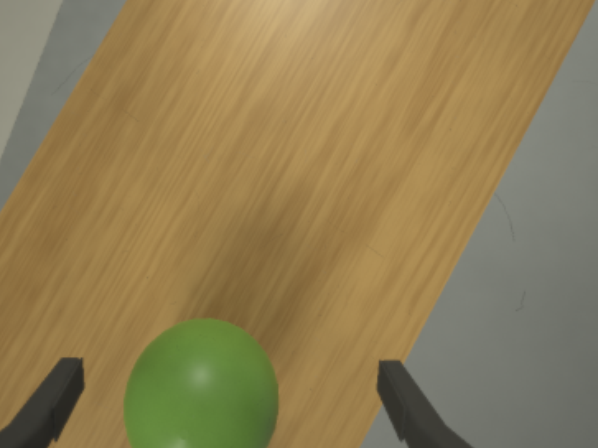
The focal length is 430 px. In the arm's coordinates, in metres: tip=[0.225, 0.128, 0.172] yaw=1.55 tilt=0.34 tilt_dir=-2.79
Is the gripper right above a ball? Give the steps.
Ball: pixel (201, 406)
Going straight down, the gripper lands at: (260, 302)
Gap right in the picture ≈ -0.016 m
Gap up in the picture ≈ -0.026 m
Picture right, in the arm's axes = (cos(yaw), sin(yaw)) = (cos(1.55), sin(1.55)) = (0.021, 1.000)
Picture up, in the arm's axes = (-sin(yaw), cos(yaw)) = (-1.000, 0.021)
Move = gap right × picture right + gap up × picture up = -0.016 × (0.021, 1.000) + (-0.026) × (-1.000, 0.021) = (0.026, -0.017) m
Target = tip + move = (0.225, 0.128) + (0.026, -0.017) = (0.251, 0.111) m
Length of the move = √(0.026² + (-0.017)²) = 0.031 m
Lined up (within 0.02 m)? 0.031 ≥ 0.02, so no
